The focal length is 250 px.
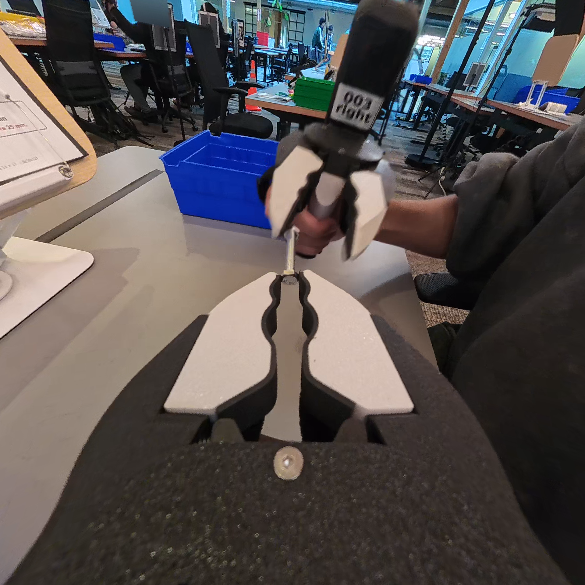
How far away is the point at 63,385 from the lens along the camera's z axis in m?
0.24

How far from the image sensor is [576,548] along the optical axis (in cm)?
16.6

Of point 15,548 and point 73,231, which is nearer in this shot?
point 15,548

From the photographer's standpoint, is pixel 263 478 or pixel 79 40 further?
pixel 79 40

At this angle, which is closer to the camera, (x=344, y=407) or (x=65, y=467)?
(x=344, y=407)

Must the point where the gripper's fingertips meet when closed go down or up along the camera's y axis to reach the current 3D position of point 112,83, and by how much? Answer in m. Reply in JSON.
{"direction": "up", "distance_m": 3.609}

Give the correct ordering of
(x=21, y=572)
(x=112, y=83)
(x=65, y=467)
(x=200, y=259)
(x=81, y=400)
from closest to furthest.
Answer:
(x=21, y=572)
(x=65, y=467)
(x=81, y=400)
(x=200, y=259)
(x=112, y=83)

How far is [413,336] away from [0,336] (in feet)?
1.56

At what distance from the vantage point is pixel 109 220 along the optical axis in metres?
0.43

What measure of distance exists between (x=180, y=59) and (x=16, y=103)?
3759 mm

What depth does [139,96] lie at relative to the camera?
116.60 inches

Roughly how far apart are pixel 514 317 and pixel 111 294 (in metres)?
0.47

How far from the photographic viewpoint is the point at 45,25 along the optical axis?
5.788ft

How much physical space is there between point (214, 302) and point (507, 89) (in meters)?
3.48

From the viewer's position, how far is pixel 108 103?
2536 millimetres

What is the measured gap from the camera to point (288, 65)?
15.914 feet

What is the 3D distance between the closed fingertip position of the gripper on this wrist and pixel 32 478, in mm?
252

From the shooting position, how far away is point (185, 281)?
1.156 feet

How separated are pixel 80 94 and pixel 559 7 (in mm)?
3540

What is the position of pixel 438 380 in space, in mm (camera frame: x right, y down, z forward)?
(42, 25, 70)

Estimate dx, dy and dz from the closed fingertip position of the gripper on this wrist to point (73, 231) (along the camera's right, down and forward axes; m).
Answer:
(-0.358, -0.090, 0.259)

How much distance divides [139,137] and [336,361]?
12.099ft

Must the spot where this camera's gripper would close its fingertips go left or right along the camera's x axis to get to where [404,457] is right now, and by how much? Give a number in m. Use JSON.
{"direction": "right", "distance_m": 0.024}

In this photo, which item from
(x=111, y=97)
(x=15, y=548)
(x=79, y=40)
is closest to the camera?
(x=15, y=548)

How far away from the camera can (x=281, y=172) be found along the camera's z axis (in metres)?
0.17

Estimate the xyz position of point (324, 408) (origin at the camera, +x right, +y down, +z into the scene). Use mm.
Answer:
(9, 33, 70)

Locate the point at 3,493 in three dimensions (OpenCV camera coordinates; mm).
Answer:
(-211, 147, 179)
